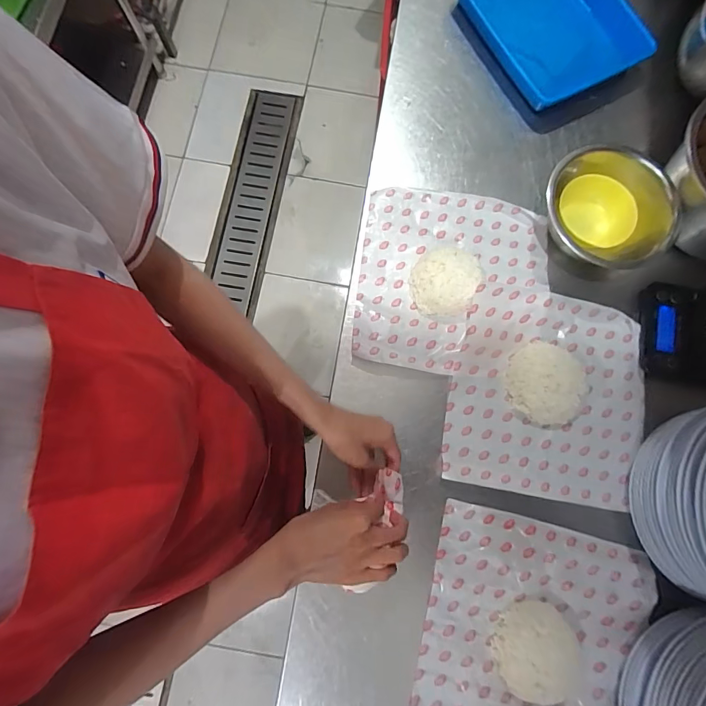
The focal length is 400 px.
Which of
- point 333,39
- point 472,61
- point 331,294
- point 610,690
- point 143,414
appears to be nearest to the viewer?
point 143,414

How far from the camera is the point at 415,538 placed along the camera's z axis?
0.485 metres

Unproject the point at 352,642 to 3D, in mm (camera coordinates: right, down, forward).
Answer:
(-1, 340, 465)

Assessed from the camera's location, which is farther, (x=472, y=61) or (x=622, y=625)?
(x=472, y=61)

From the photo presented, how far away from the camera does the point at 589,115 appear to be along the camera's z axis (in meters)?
0.601

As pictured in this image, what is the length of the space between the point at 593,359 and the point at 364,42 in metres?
1.682

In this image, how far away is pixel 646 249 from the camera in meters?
0.475

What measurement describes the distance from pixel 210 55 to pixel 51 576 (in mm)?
2007

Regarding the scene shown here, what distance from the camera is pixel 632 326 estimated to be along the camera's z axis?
541mm

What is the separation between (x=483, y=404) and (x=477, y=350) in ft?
0.234

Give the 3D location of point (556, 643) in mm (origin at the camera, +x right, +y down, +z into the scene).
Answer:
(221, 315, 431)

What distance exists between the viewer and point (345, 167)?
1.511 metres

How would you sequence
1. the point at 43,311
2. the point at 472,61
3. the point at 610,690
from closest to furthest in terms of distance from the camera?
1. the point at 43,311
2. the point at 610,690
3. the point at 472,61

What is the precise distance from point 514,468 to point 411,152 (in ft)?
1.530

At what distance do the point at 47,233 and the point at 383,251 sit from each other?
0.416 meters

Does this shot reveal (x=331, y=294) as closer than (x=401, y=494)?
No

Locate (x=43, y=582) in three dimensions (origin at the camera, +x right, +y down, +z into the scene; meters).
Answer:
(-0.136, 0.101, 0.174)

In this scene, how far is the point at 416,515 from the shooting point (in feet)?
1.611

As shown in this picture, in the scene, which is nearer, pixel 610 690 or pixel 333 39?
pixel 610 690

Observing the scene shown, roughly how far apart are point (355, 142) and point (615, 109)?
42.61 inches

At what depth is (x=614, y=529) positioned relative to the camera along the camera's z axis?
49.4 cm

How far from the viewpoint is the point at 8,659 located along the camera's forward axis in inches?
6.80

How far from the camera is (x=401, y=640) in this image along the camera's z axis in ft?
1.521
